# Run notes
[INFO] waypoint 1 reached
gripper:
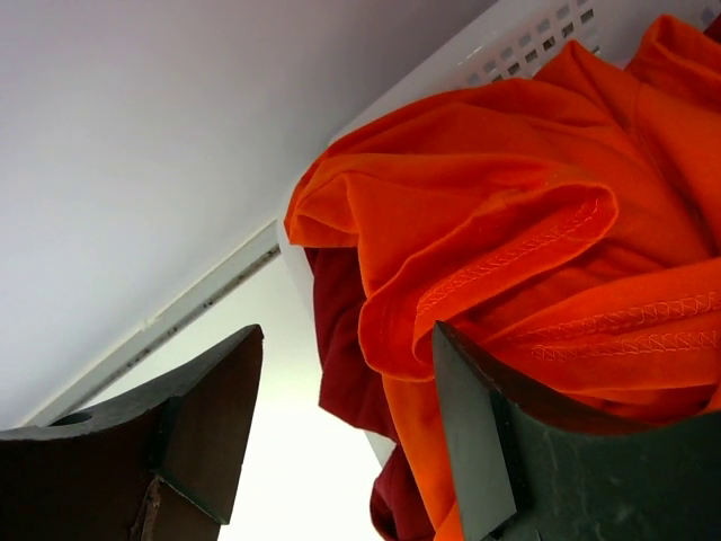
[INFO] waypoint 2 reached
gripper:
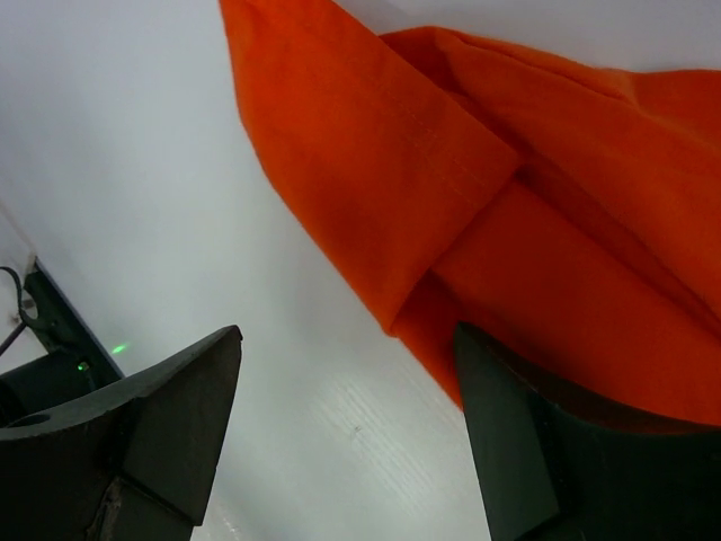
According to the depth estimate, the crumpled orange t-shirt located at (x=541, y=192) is 5 inches from the camera.
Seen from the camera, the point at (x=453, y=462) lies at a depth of 9 inches.
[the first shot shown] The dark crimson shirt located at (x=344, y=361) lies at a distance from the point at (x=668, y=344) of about 6 inches.
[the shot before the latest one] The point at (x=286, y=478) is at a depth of 17 inches.
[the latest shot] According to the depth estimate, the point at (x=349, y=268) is 7 inches from the camera.
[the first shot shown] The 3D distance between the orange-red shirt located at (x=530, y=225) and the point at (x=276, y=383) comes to 13 inches.
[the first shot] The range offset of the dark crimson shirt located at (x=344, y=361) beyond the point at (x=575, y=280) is 3 inches.
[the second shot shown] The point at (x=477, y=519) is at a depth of 9 inches.
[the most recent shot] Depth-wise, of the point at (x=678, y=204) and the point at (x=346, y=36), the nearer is the point at (x=678, y=204).
